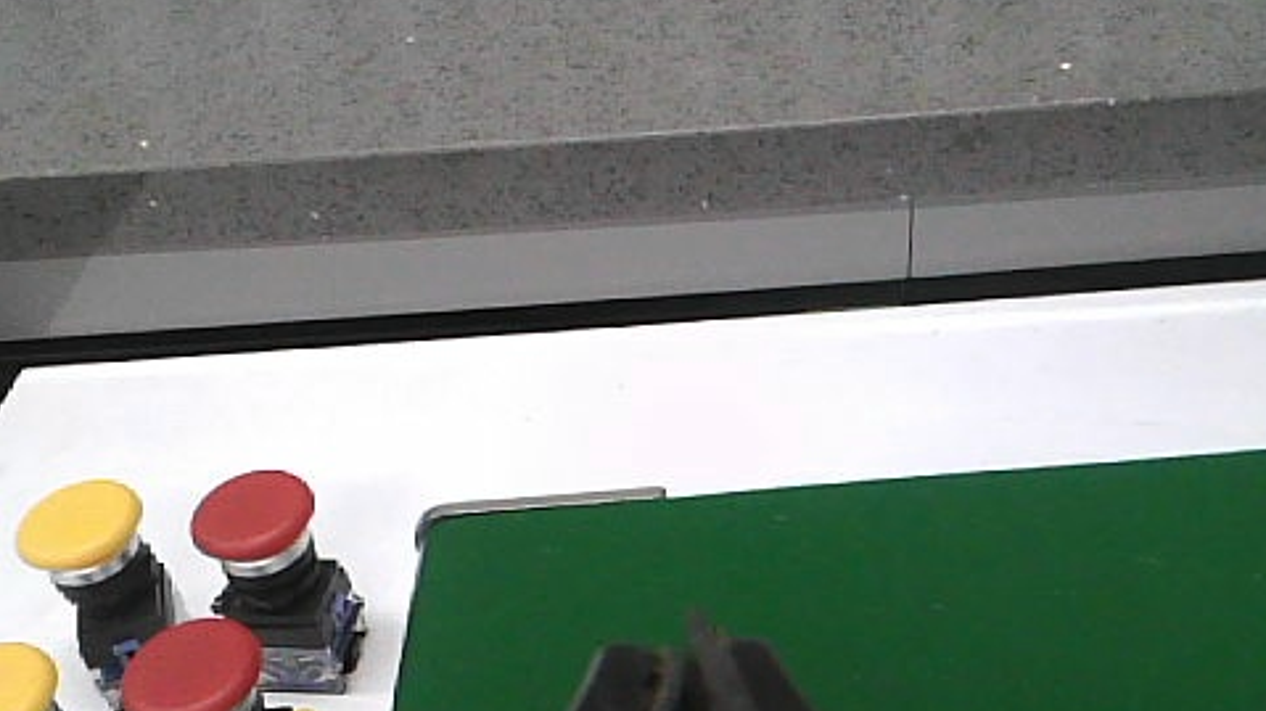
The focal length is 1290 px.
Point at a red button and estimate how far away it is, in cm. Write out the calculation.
Location: (255, 514)
Opposite edges: (194, 516), (310, 516)
Size in the image = 310 - 194 = 116 px
Physical size ≈ 3.7 cm
Depth = focal length × physical size / size in the image = 1290 × 3.7 / 116 = 41.1 cm
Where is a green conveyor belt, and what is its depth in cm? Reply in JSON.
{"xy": [1177, 688], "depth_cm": 33.5}
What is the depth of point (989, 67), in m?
0.550
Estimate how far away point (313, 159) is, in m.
0.541
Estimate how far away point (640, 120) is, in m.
0.541
